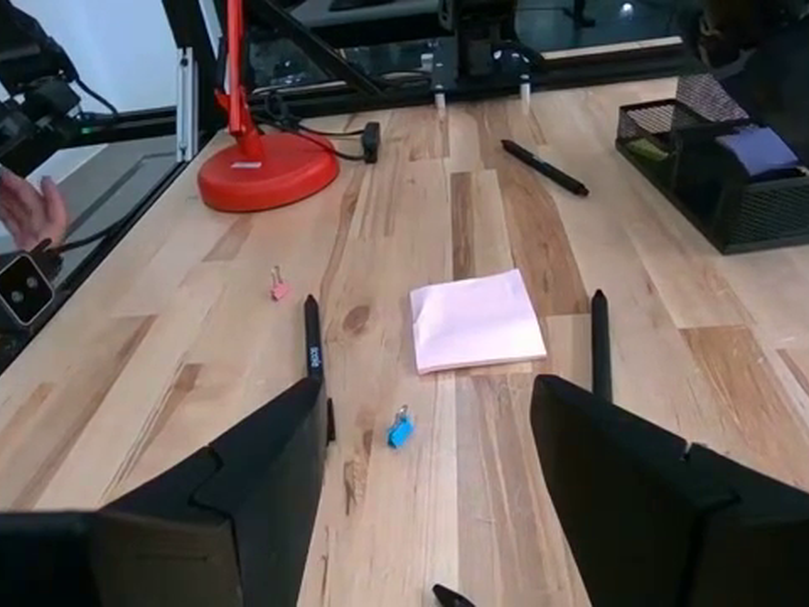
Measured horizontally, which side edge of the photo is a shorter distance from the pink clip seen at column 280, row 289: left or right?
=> left
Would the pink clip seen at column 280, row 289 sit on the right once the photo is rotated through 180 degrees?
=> yes
